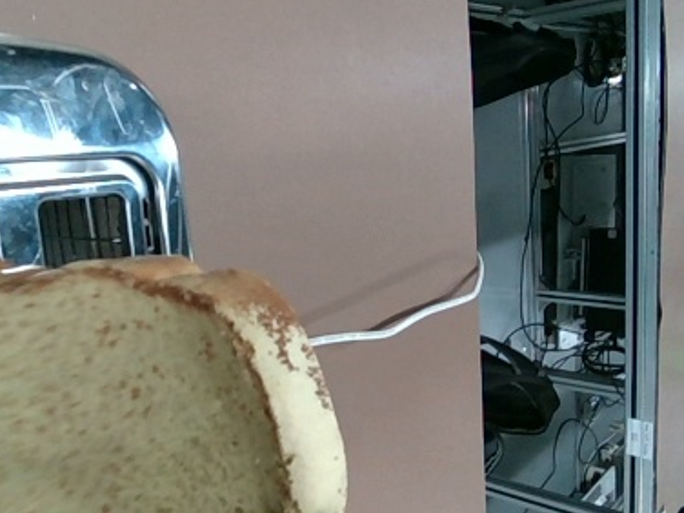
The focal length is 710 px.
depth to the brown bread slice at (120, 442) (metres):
0.175
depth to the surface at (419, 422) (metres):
0.743
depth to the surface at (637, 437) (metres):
1.378
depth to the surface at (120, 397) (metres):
0.174
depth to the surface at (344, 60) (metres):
0.632
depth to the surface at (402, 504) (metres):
0.728
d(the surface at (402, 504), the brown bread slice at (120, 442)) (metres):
0.605
